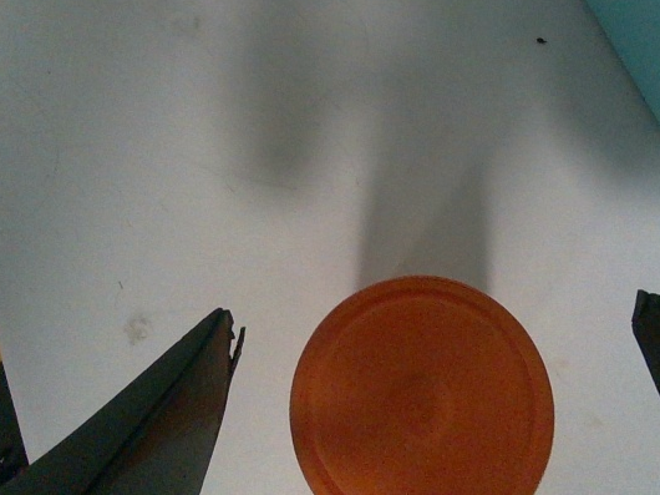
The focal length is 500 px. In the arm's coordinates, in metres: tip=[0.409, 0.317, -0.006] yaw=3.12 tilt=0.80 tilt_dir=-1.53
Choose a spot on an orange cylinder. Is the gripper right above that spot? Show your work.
Orange cylinder: pixel (424, 390)
Where the gripper would land: (412, 312)
Offset right in the image ≈ 0.001 m
Offset up in the image ≈ -0.014 m
Image right, in the arm's axes = (cos(yaw), sin(yaw)) = (cos(3.12), sin(3.12)) = (-1.000, 0.022)
Image up, in the arm's axes = (-sin(yaw), cos(yaw)) = (-0.022, -1.000)
Move = offset right × image right + offset up × image up = 0.001 × (-1.000, 0.022) + (-0.014) × (-0.022, -1.000) = (-0.001, 0.014) m
New position = tip + move = (0.409, 0.317) + (-0.001, 0.014) = (0.408, 0.331) m
Distance to move = √((-0.001)² + 0.014²) = 0.014 m
Lined up (within 0.02 m)? 0.014 < 0.02, so yes
